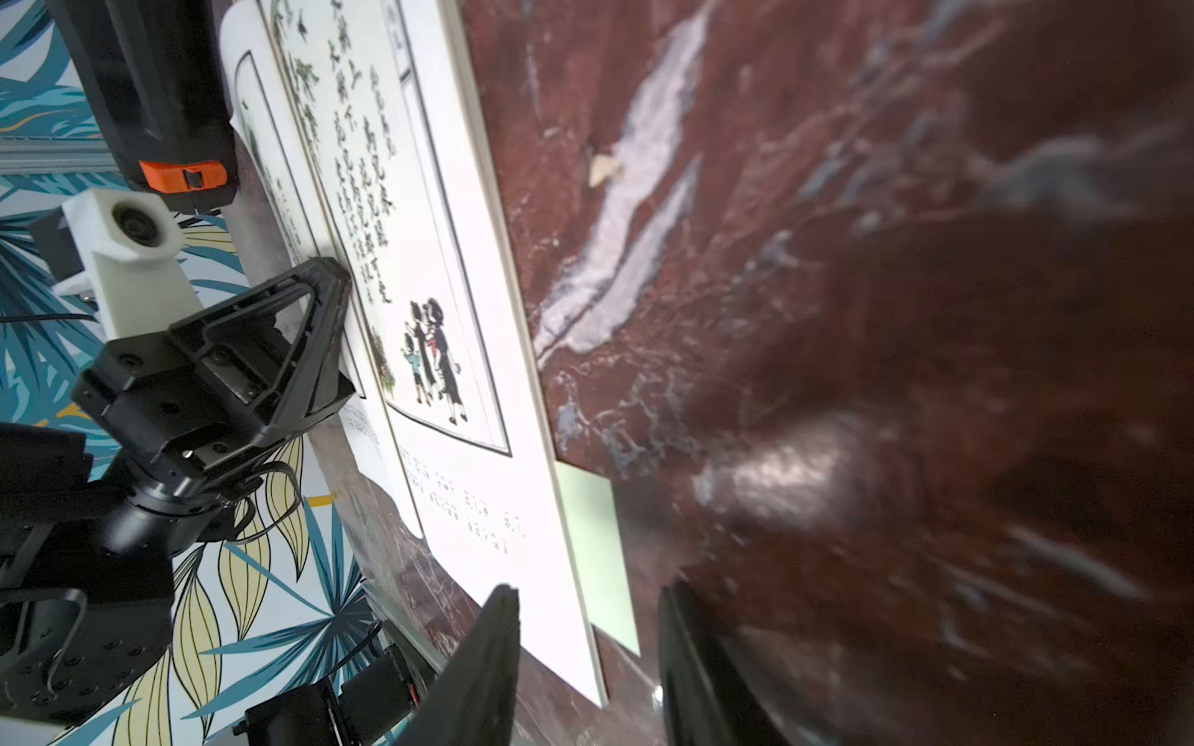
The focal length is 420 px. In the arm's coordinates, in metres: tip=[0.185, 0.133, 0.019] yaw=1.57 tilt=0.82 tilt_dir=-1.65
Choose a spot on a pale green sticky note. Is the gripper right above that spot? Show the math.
Pale green sticky note: at (597, 555)
Where the gripper would land: (633, 568)
Gap right in the image ~ -0.013 m
Gap up in the image ~ -0.006 m (as if seen from straight overhead; perspective puts the point's pixel above the landing spot)
Image right, in the arm's axes = (cos(yaw), sin(yaw)) = (cos(1.57), sin(1.57)) = (0.001, 1.000)
Image up, in the arm's axes = (-sin(yaw), cos(yaw)) = (-1.000, 0.001)
Move = gap right * image right + gap up * image up = -0.013 * (0.001, 1.000) + (-0.006) * (-1.000, 0.001) = (0.006, -0.013) m
New position = tip + move = (0.185, 0.133) + (0.006, -0.013) = (0.191, 0.120) m
Length of the move = sqrt(0.006**2 + (-0.013)**2) = 0.014 m
Lined up (within 0.02 m)? 0.014 < 0.02, so yes
